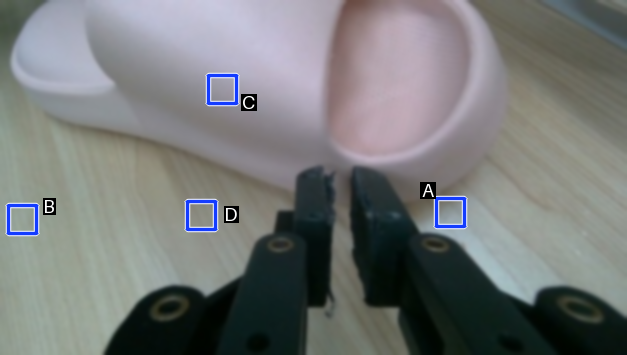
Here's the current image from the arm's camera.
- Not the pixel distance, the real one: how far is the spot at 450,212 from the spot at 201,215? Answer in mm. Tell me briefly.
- Estimated: 109 millimetres.
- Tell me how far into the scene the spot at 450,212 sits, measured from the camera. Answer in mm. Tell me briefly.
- Maybe 128 millimetres.
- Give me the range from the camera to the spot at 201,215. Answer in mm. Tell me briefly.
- Looks like 150 millimetres.
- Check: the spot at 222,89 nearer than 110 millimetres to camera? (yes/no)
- yes
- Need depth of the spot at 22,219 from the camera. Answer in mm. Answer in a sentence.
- That's 171 millimetres.
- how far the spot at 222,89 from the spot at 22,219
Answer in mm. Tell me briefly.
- ~164 millimetres
